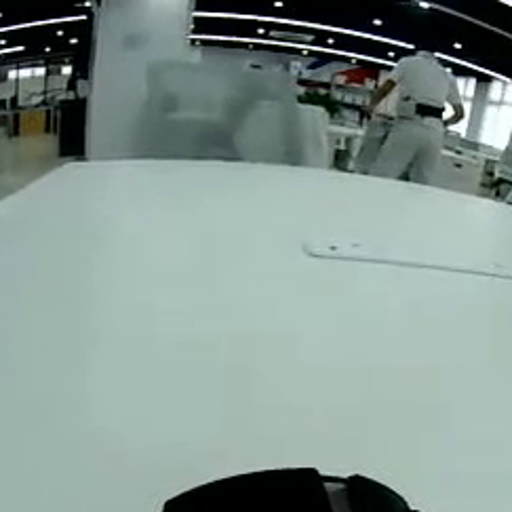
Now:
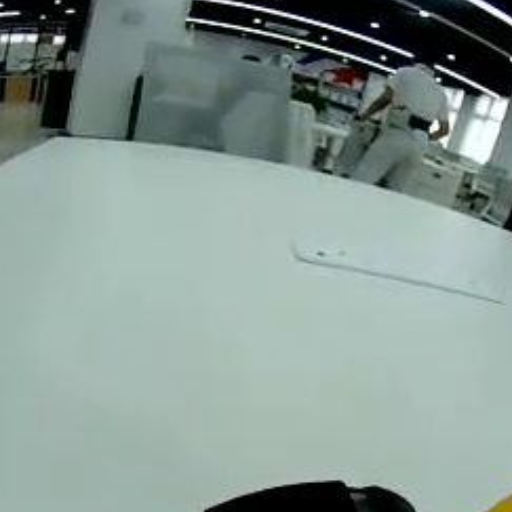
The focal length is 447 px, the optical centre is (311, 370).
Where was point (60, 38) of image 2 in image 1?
[67, 69]
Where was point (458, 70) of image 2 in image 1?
[465, 58]
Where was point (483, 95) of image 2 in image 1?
[494, 81]
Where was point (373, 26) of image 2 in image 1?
[376, 23]
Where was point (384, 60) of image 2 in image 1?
[391, 56]
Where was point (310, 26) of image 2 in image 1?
[314, 30]
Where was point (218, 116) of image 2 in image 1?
[231, 128]
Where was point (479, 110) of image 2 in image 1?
[492, 96]
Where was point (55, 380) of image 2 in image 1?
[65, 393]
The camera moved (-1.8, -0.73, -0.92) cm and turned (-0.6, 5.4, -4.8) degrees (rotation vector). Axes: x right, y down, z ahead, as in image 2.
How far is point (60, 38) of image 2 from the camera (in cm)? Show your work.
In image 1: (67, 69)
Lens distortion: too large to triangulate
Depth: about 341.1 cm
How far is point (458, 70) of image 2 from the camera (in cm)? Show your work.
In image 1: (465, 58)
Lens distortion: too large to triangulate
Depth: about 531.3 cm
